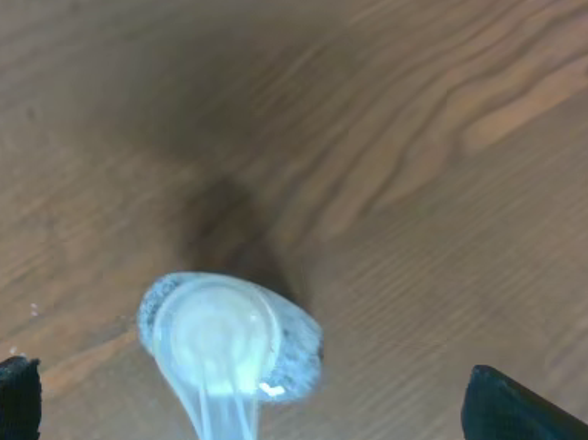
Please tell me the depth of point (108, 258) as seen from the camera. Reply in plain English. -> Looking through the camera, point (108, 258) is about 30.7 centimeters away.
Straight-line distance, point (39, 198) to point (574, 135)? Reply in plain English. -> As the crow flies, point (39, 198) to point (574, 135) is 35.0 centimeters.
What's the as-the-crow-flies distance from point (108, 258) to point (413, 373)? Reply in plain English. -> A straight line from point (108, 258) to point (413, 373) would be 19.9 centimeters long.
Need depth of point (353, 143) from the camera. Reply in plain English. -> The camera is separated from point (353, 143) by 33.0 centimeters.
Based on this photo, what's the distance between point (409, 420) and point (353, 143)? Reply in plain English. -> In the real scene, point (409, 420) and point (353, 143) are separated by 17.2 centimeters, point to point.
How far back from the lens is point (574, 135)? Reply in plain English. -> The range from the camera to point (574, 135) is 33.7 centimeters.
What's nearer the camera in this picture, point (409, 420) or point (172, 49)? Reply in plain English. -> Of point (409, 420) and point (172, 49), the one in front from the camera's view is point (409, 420).
Estimate the camera's range to point (39, 198). Reply in plain English. -> The camera is separated from point (39, 198) by 31.3 centimeters.
